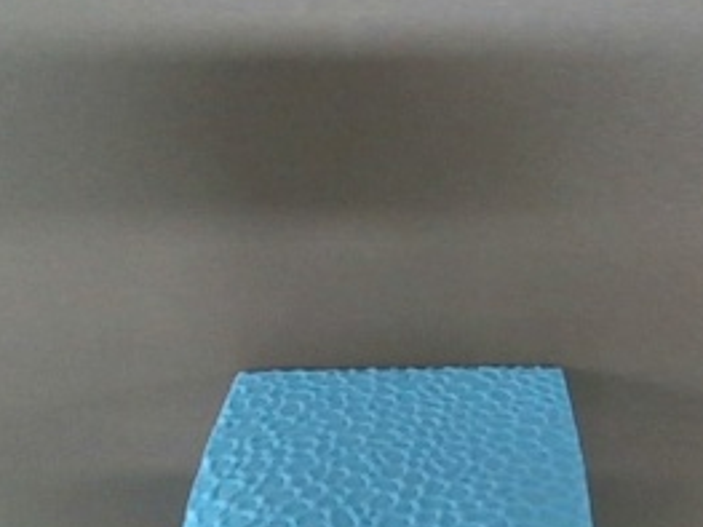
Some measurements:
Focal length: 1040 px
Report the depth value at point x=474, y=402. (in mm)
173 mm or so.
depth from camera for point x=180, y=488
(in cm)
Its depth is about 20.5 cm.
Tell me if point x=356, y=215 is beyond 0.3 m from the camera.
No.
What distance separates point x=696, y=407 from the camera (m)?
0.191 m.
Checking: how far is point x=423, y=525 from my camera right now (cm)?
14.2 cm or so.
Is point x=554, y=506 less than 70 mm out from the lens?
No.
